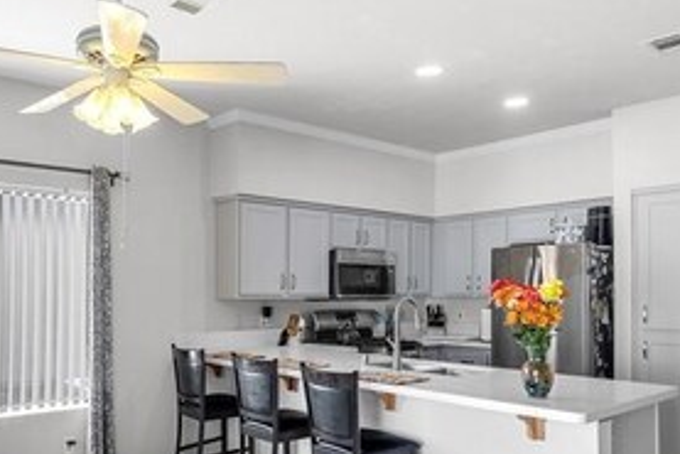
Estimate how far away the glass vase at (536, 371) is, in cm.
273.0
